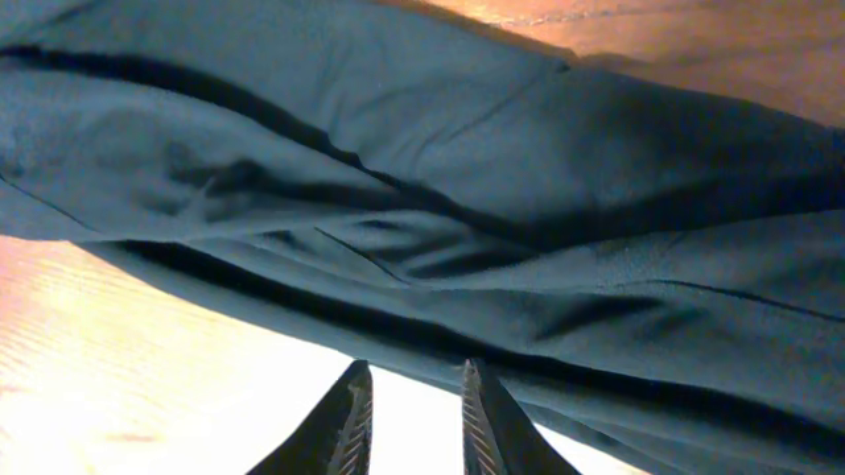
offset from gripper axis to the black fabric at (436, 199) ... Right: 7 mm and up: 9 mm
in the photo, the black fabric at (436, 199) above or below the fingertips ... Above
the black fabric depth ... 184 mm
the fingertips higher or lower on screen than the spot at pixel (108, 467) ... Higher
